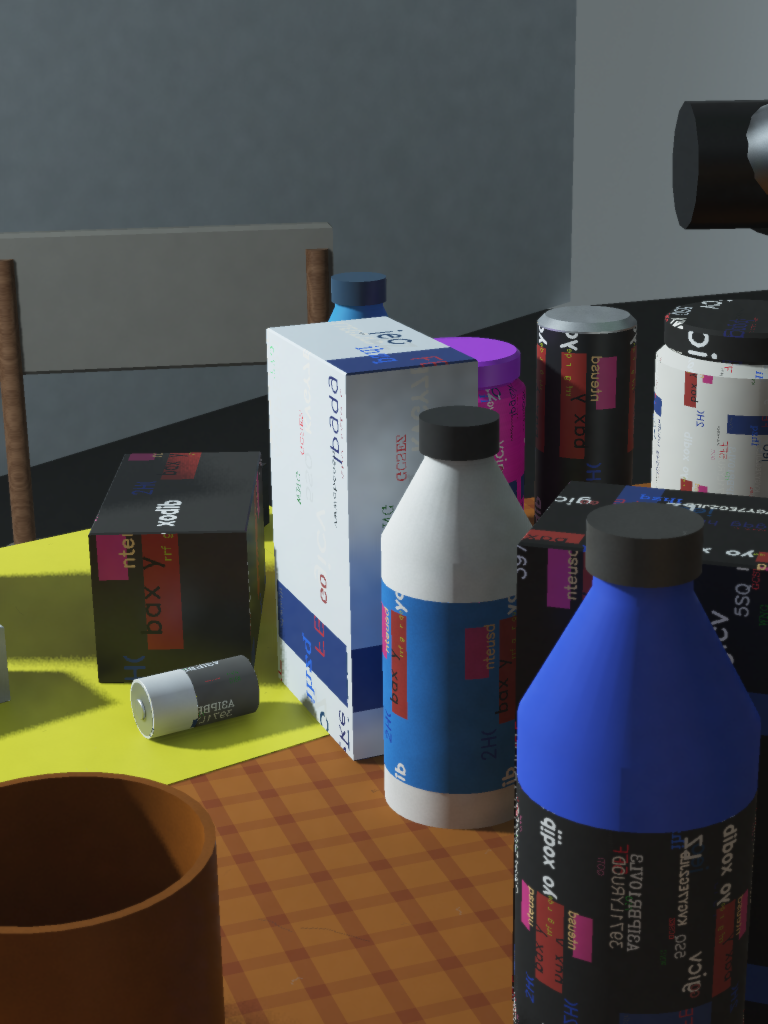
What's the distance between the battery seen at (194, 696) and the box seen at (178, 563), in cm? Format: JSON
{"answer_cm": 7.1}
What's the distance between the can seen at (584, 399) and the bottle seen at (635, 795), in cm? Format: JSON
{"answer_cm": 49.1}
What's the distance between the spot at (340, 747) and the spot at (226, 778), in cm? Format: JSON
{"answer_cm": 5.3}
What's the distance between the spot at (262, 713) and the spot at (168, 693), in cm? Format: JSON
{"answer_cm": 5.0}
